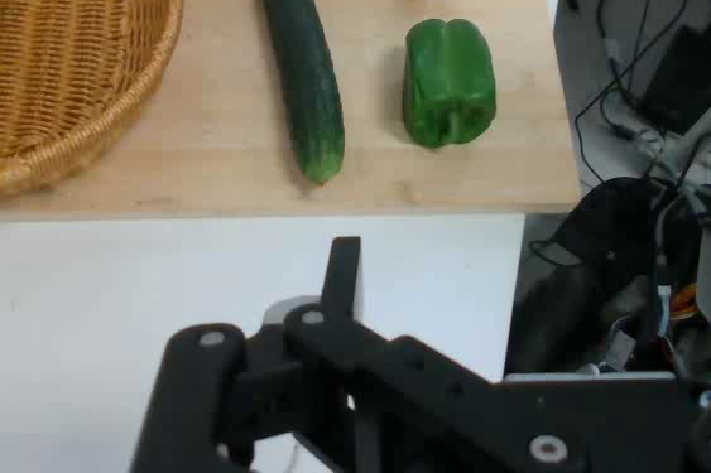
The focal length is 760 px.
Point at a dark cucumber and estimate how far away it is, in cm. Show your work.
Pixel: (296, 28)
Edges: (271, 28), (319, 17)
Size in pixels = sqrt((319 - 271)^2 + (28 - 17)^2) = 49 px
Actual size: about 3.7 cm
Depth = focal length * actual size / size in pixels = 760 * 3.7 / 49 = 57.4 cm
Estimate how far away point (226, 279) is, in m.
0.50
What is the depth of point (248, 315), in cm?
49.5
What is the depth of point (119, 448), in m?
0.45
